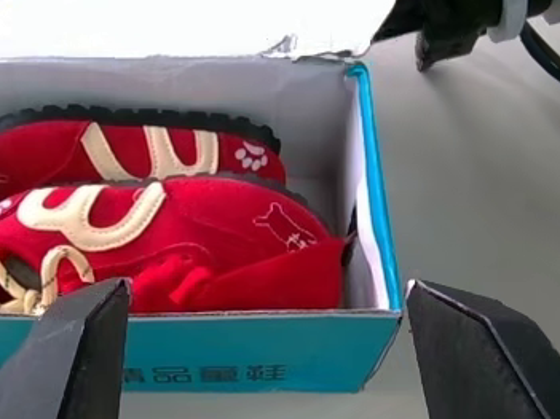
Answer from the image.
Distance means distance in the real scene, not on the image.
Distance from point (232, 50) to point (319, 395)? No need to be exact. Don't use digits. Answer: Sixteen centimetres
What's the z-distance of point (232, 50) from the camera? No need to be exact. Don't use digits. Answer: Twenty-nine centimetres
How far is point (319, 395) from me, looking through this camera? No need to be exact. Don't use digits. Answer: Twenty-seven centimetres
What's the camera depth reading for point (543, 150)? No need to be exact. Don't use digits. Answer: Thirty-six centimetres
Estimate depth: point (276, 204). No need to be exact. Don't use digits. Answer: Twenty-six centimetres
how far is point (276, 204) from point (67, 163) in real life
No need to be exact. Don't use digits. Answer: Ten centimetres
